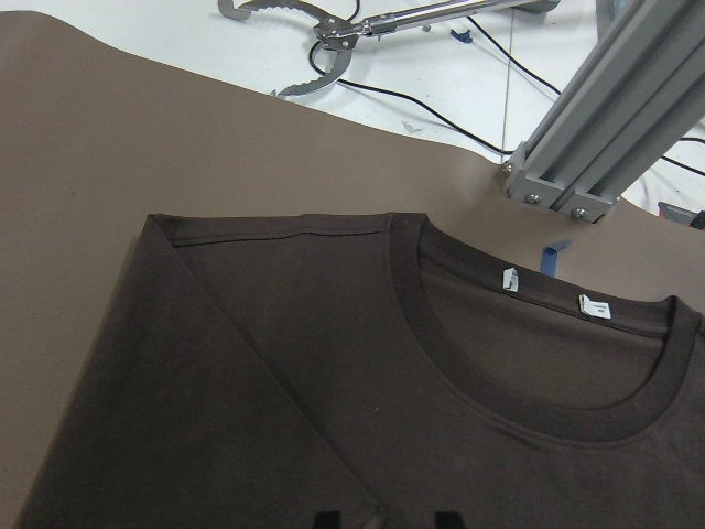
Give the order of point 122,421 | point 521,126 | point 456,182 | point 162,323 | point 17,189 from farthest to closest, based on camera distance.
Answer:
point 521,126 → point 456,182 → point 17,189 → point 162,323 → point 122,421

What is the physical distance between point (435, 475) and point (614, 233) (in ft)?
0.687

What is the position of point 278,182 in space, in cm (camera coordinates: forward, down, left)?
(31.5, -5.2, 4.6)

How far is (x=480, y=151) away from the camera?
1.682 feet

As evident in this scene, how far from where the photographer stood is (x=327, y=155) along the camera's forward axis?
1.090ft

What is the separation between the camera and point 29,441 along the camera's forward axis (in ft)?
0.726

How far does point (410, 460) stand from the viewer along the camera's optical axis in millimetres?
249

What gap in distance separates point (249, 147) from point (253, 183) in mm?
29

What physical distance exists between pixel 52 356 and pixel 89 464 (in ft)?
0.179

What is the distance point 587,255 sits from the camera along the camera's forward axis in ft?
1.092

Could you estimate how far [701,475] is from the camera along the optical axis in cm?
27.5

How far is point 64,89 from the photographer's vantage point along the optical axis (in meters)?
0.317

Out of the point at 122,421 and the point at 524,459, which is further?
the point at 524,459

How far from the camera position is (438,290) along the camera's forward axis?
29.8 centimetres

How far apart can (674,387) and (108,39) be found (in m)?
0.543

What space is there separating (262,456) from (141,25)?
17.83 inches

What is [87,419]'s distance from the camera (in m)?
0.230

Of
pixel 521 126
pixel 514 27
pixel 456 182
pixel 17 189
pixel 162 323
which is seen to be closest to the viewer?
pixel 162 323

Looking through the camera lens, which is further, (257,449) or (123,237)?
(123,237)

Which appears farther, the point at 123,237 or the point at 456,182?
the point at 456,182

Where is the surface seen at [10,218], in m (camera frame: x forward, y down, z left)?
(0.269, -0.026, 0.180)

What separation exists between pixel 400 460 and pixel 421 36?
19.30 inches

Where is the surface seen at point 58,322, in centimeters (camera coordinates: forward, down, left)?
(24.8, 2.7, 14.3)
